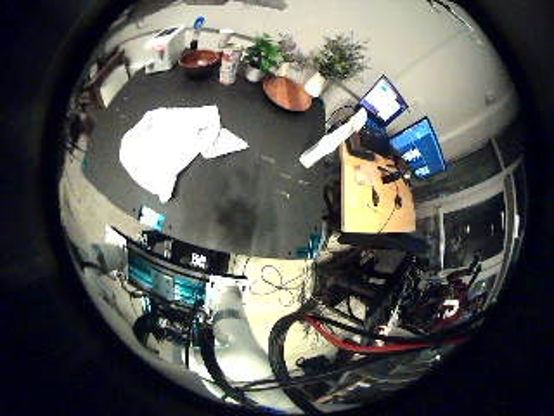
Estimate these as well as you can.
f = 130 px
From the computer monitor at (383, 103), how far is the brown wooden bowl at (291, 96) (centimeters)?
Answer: Approx. 54.2 centimetres
